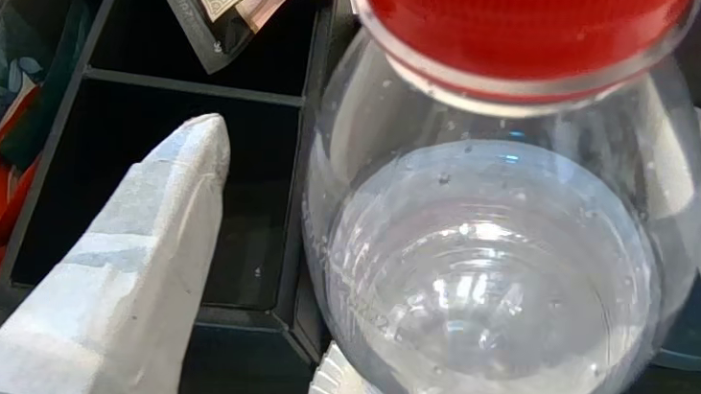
how about the divided box @ (61, 102), is it farther than 20 inches from the camera
(A) No
(B) Yes
Answer:
A
how about the spot at (17, 26), is it farther than 20 inches from the camera
(A) No
(B) Yes
Answer:
A
how about the spot at (69, 18), is it farther than 20 inches from the camera
(A) Yes
(B) No
Answer:
B
how about the spot at (103, 179), is it farther than 18 inches from the camera
(A) No
(B) Yes
Answer:
A
how about the spot at (229, 285), is it farther than 6 inches from the camera
(A) Yes
(B) No
Answer:
A
how about the spot at (218, 95), is it farther than 20 inches from the camera
(A) Yes
(B) No
Answer:
B
What distance is the spot at (308, 4) from the camera at?
(A) 18 inches
(B) 6 inches
(C) 10 inches
(D) 3 inches
Answer:
C
What depth does the camera see the spot at (273, 249) at?
(A) 44 inches
(B) 10 inches
(C) 90 inches
(D) 21 inches
Answer:
B
